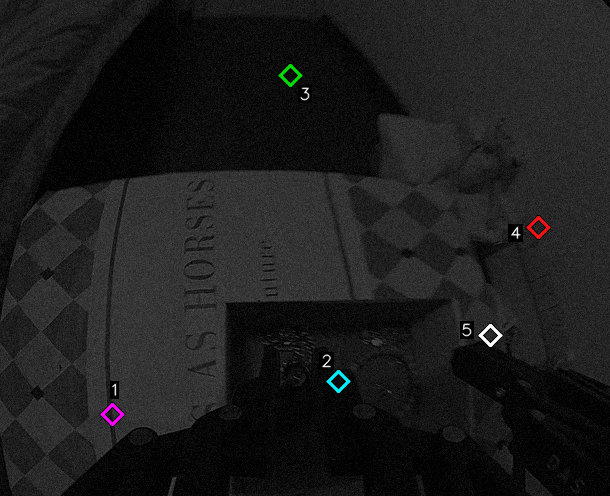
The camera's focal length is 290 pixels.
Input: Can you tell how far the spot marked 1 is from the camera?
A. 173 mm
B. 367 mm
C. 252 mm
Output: A. 173 mm
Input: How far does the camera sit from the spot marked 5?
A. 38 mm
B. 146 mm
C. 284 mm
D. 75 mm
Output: C. 284 mm
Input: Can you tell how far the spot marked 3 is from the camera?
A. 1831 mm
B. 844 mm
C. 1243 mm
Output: C. 1243 mm
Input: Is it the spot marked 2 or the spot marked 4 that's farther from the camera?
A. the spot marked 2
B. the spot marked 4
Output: B. the spot marked 4
